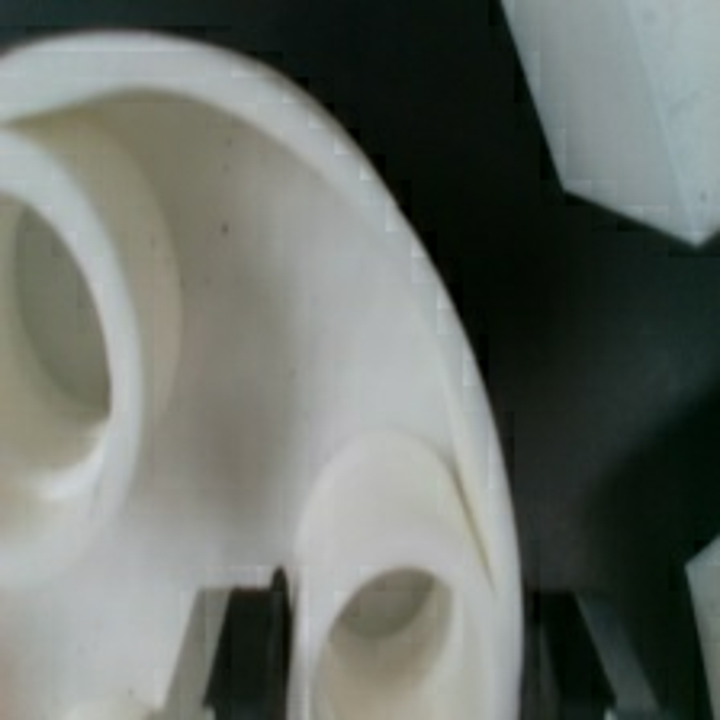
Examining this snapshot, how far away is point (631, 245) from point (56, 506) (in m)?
0.102

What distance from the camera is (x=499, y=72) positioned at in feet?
0.296

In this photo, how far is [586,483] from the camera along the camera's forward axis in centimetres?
10.5

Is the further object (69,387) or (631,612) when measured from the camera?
(631,612)

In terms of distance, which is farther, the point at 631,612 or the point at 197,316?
the point at 631,612

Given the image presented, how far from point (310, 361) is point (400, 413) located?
1.5 cm

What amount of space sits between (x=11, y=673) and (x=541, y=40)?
10.4 cm

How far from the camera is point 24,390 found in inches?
3.03

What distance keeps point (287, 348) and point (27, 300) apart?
0.039 m

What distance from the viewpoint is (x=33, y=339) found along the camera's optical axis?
7.8 centimetres

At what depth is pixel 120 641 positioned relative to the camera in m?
0.086

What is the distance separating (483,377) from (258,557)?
0.152ft

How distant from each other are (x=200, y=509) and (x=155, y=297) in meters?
0.023

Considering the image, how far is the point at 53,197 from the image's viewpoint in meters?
0.061

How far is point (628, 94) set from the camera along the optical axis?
0.206 feet

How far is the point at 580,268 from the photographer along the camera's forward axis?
9.8 cm

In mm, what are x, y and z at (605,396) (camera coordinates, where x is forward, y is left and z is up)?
(103, -48, -5)

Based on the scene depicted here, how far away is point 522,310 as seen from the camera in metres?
0.098

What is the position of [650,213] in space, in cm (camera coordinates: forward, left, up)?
(6.8, -3.8, 1.1)

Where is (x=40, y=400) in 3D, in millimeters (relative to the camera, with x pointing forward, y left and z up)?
(78, 50, -4)
